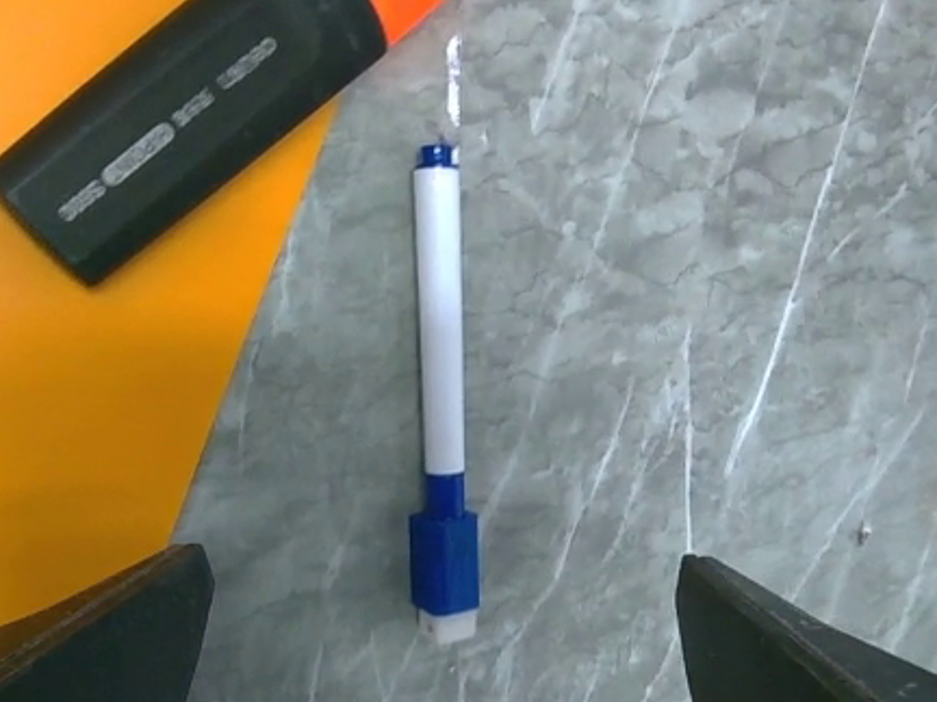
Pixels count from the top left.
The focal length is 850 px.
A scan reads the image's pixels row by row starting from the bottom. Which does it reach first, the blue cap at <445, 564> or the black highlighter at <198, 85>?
the blue cap
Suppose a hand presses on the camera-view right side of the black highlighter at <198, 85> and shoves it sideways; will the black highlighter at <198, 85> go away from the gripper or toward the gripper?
away from the gripper
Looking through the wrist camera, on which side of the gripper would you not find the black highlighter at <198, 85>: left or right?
right
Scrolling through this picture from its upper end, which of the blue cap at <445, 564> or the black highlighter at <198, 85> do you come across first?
the black highlighter
